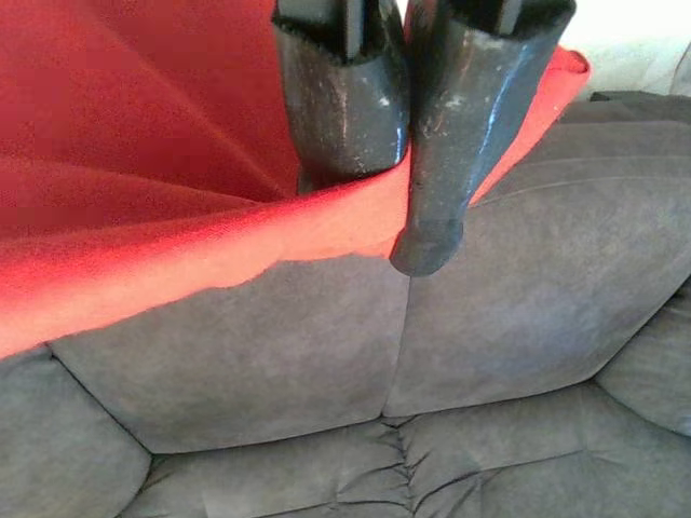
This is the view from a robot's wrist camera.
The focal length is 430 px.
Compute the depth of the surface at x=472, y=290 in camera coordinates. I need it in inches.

23.8 inches

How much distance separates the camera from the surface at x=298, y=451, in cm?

84.3 centimetres

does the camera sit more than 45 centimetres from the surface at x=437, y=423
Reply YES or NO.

YES

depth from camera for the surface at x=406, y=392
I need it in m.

0.811 metres

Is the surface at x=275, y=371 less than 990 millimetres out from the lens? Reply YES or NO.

YES

